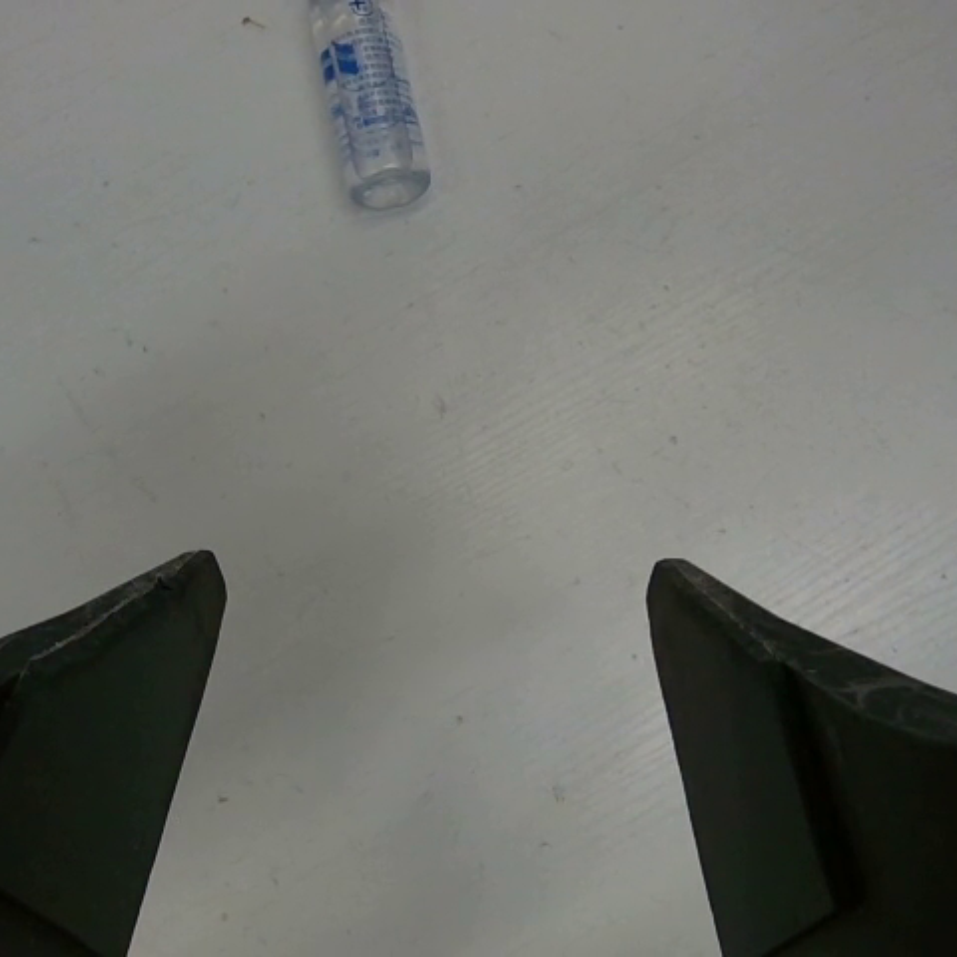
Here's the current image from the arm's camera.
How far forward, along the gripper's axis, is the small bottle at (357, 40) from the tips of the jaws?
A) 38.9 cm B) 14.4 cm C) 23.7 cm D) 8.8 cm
C) 23.7 cm
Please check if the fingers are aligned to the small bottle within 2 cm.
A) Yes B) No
B) No
